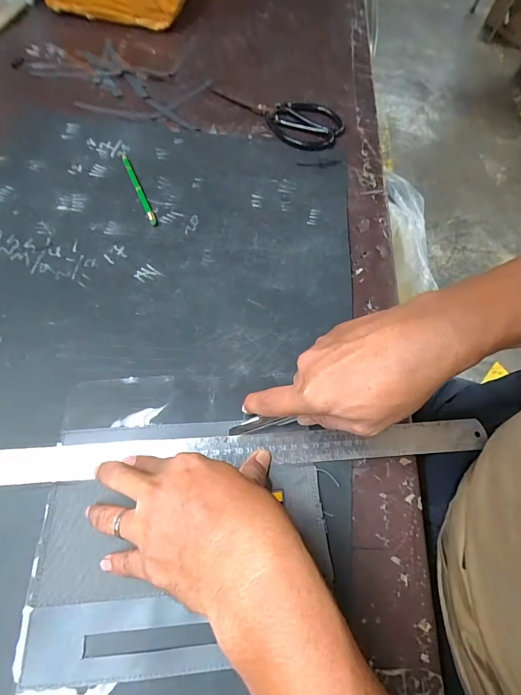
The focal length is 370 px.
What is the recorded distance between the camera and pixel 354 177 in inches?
20.44

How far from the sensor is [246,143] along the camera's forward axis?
0.535m

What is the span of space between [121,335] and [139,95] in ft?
1.483

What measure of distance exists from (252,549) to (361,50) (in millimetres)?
888

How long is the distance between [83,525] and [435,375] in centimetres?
28.5

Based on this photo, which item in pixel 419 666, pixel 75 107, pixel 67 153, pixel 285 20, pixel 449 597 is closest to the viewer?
pixel 419 666

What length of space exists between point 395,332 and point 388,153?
2.035 metres

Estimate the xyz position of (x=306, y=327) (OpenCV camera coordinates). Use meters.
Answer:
(0.049, -0.021, 0.392)

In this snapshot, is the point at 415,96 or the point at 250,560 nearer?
the point at 250,560

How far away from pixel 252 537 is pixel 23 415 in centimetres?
24.7

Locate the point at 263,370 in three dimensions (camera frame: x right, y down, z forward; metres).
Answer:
(0.003, 0.022, 0.367)

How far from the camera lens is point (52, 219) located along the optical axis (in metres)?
0.448

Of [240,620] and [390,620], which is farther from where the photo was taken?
[390,620]

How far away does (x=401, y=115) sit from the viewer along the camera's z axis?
206.9 cm

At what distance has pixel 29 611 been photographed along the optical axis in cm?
26.2

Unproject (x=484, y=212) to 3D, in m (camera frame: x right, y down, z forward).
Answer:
(1.034, -0.623, 1.704)

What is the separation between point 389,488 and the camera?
32.5 cm

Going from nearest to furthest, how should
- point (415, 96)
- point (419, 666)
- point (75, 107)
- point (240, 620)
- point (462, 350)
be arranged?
point (240, 620)
point (462, 350)
point (419, 666)
point (75, 107)
point (415, 96)

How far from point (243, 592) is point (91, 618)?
0.157m

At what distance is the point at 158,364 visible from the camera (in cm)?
35.9

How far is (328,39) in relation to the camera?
711 mm

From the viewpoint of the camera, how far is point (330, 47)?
0.706 metres

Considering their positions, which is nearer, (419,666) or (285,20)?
(419,666)
